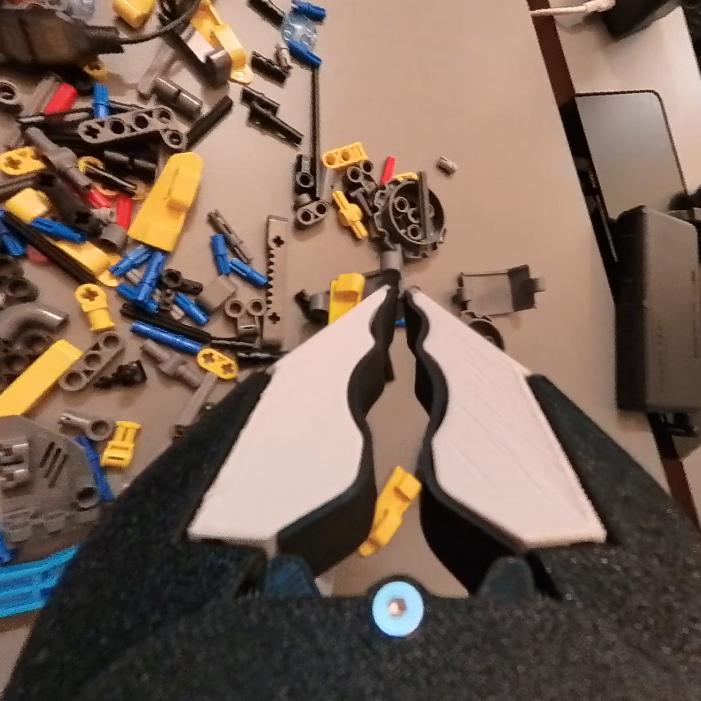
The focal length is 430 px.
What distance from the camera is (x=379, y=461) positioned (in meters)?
0.200

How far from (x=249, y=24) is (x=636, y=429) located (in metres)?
0.307

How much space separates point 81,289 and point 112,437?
0.170ft

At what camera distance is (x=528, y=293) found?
21.9 centimetres

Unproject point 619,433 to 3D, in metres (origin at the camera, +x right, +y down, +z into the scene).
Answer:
(0.170, 0.052, 0.252)

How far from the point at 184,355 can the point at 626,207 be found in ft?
0.940

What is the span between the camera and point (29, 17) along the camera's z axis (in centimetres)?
15.5

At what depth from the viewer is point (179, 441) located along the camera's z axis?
85 millimetres

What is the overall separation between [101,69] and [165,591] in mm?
185

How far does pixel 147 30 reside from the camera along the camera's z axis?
0.179 metres

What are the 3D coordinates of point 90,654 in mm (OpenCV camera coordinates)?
(-30, 36, 57)

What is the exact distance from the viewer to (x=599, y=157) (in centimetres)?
26.3

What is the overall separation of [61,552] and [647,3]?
0.417m

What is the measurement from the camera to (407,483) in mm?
195

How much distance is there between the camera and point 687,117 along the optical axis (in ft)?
0.984

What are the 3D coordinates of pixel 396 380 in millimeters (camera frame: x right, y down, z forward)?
(24, 14, 205)

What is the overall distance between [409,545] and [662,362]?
0.185 metres

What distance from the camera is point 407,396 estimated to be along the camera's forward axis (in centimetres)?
20.6
